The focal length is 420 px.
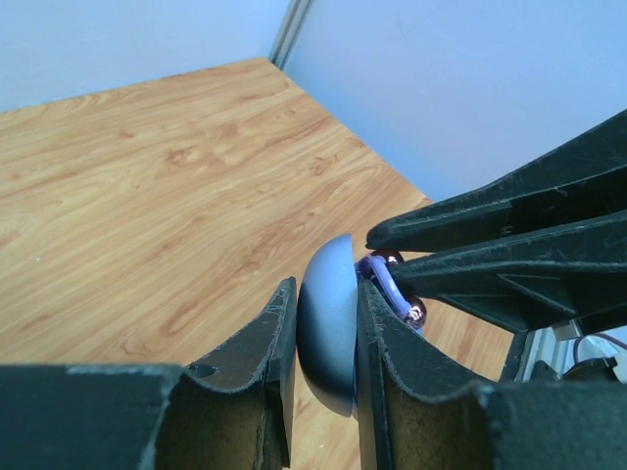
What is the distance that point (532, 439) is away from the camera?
0.099 feet

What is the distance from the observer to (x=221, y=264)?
1.728 feet

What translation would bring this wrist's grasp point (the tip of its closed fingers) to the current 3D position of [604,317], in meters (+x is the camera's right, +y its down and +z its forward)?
(0.110, 0.014, 0.013)

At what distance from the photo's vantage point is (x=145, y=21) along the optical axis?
0.60 metres

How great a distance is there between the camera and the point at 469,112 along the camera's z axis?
2.457ft

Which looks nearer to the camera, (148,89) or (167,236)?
(167,236)

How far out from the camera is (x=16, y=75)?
51.2cm

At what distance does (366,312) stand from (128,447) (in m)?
0.09

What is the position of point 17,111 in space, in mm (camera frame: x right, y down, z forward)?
(-366, -154, 538)

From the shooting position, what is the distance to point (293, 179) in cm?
68.3

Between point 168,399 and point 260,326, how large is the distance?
0.206ft

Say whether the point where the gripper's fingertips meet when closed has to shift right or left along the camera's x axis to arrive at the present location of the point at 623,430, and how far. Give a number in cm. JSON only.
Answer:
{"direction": "right", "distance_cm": 1.8}

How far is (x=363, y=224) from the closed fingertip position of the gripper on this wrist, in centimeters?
54.7

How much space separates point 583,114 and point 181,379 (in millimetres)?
785

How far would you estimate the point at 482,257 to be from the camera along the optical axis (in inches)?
5.22

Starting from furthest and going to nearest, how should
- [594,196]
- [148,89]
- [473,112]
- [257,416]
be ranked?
[473,112] > [148,89] > [594,196] > [257,416]

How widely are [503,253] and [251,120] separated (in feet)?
2.15

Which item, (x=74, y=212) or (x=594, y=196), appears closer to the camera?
(x=594, y=196)

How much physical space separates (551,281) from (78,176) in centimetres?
52.8

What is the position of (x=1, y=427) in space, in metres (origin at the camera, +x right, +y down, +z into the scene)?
(-0.023, 0.014, 0.032)

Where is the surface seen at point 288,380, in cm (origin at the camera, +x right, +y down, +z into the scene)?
(-0.6, 3.7, 10.7)

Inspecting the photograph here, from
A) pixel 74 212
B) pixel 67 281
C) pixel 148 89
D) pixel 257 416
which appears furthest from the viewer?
pixel 148 89

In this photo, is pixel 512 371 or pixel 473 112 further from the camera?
pixel 473 112

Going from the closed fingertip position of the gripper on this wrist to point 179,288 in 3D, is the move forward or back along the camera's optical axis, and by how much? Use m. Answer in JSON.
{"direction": "forward", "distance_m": 0.333}

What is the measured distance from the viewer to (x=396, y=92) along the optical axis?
80.8cm

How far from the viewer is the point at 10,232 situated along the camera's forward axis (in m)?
0.44
